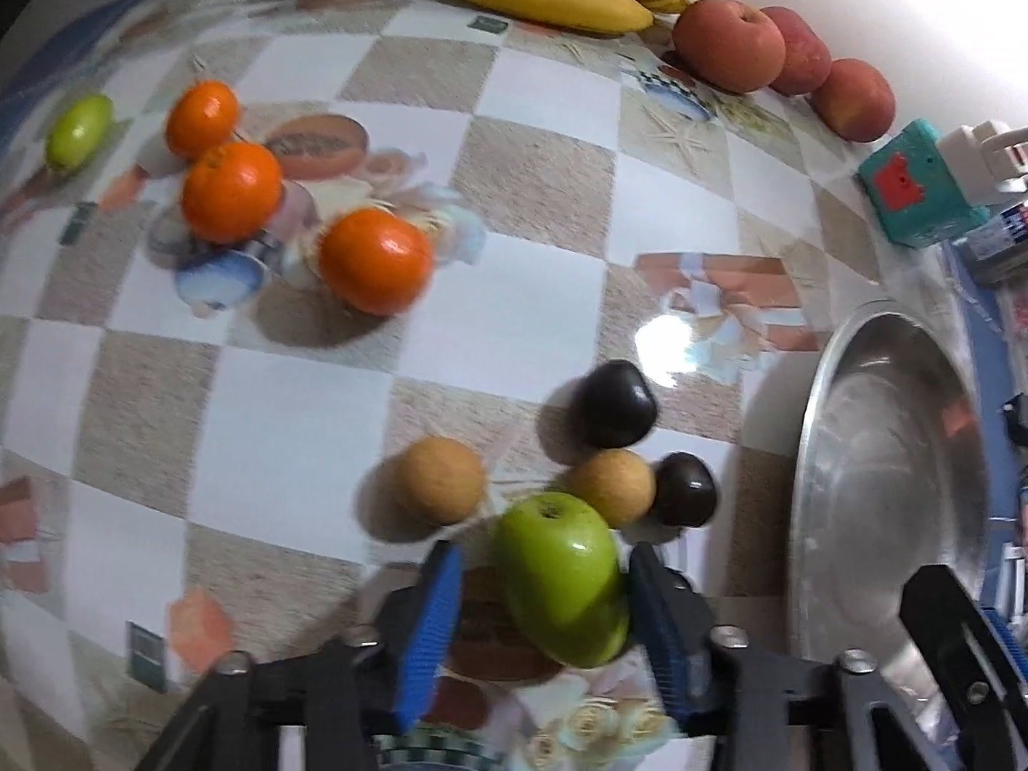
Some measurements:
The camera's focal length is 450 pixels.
lens-to-small round tan fruit at (441, 472) distance ... 4.6 inches
the green fruit at (557, 563) width ... 1.2 inches
direct distance the small round tan fruit at (441, 472)–the green fruit at (557, 563) ... 1.5 inches
